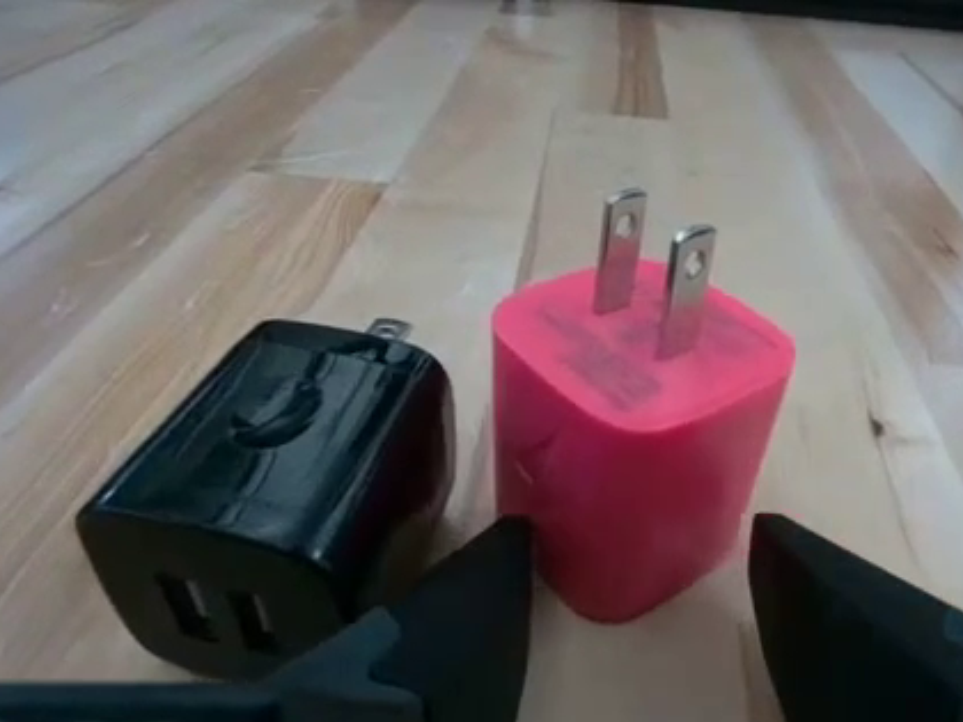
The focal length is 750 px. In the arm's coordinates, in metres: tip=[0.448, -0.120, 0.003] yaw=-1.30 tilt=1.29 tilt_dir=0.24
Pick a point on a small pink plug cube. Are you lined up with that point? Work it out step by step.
Small pink plug cube: at (640, 436)
Where the gripper would land if lowered straight down: (648, 549)
Gap right in the image ≈ -0.006 m
Gap up in the image ≈ -0.011 m (measured in the arm's xy plane; from this camera angle, the point appears above the landing spot)
Image right, in the arm's axes = (cos(yaw), sin(yaw)) = (cos(-1.30), sin(-1.30)) = (0.267, -0.964)
Image up, in the arm's axes = (-sin(yaw), cos(yaw)) = (0.964, 0.267)
Move = gap right × image right + gap up × image up = -0.006 × (0.267, -0.964) + (-0.011) × (0.964, 0.267) = (-0.012, 0.003) m
Goal = tip + move = (0.448, -0.120) + (-0.012, 0.003) = (0.436, -0.117) m
Length of the move = √((-0.012)² + 0.003²) = 0.012 m
Lined up (within 0.02 m)? 0.012 < 0.02, so yes
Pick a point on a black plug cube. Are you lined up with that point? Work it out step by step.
Black plug cube: at (278, 496)
Where the gripper would land if lowered straight down: (648, 549)
Gap right in the image ≈ -0.045 m
Gap up in the image ≈ -0.017 m (measured in the arm's xy plane; from this camera angle, the point appears above the landing spot)
Image right, in the arm's axes = (cos(yaw), sin(yaw)) = (cos(-1.30), sin(-1.30)) = (0.267, -0.964)
Image up, in the arm's axes = (-sin(yaw), cos(yaw)) = (0.964, 0.267)
Move = gap right × image right + gap up × image up = -0.045 × (0.267, -0.964) + (-0.017) × (0.964, 0.267) = (-0.028, 0.039) m
Goal = tip + move = (0.448, -0.120) + (-0.028, 0.039) = (0.420, -0.081) m
Length of the move = √((-0.028)² + 0.039²) = 0.048 m
Lined up (within 0.02 m)? 0.048 ≥ 0.02, so no
